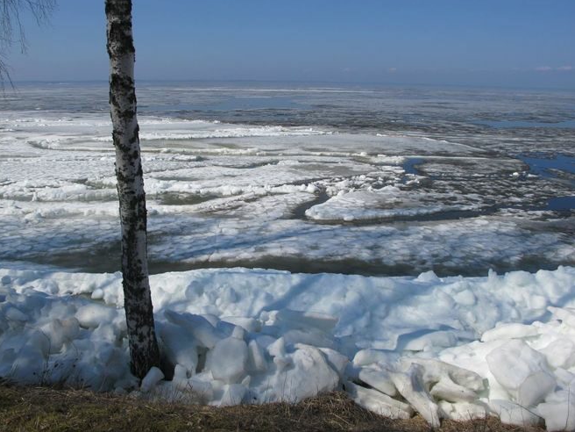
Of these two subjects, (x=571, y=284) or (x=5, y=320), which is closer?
(x=5, y=320)

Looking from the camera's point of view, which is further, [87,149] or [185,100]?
[185,100]

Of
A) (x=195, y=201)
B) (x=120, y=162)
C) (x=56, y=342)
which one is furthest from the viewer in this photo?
(x=195, y=201)

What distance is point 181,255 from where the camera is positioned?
8.84m

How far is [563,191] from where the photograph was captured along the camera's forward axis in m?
14.9

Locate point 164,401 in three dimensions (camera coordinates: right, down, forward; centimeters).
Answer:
(-95, 143, 368)

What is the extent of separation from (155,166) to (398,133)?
702 inches

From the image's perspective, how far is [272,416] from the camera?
11.2 ft

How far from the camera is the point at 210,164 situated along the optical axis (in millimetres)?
18150

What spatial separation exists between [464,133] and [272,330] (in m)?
28.6

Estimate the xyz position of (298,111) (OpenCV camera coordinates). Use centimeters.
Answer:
(112, -1064, 4880)

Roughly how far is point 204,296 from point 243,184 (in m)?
8.27

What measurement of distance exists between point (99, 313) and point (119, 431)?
6.70 feet

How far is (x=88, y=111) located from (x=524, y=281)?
46.7m

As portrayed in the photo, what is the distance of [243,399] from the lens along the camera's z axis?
12.8ft

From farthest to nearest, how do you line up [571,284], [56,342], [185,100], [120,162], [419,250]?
1. [185,100]
2. [419,250]
3. [571,284]
4. [56,342]
5. [120,162]

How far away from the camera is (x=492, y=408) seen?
385cm

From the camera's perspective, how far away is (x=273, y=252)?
8945mm

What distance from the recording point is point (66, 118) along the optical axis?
36.7 meters

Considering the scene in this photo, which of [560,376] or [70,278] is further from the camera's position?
[70,278]

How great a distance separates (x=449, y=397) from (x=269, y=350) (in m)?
1.59

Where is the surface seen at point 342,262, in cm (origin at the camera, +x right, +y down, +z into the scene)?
(99, 83, 861)

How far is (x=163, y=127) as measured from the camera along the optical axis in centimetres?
3056
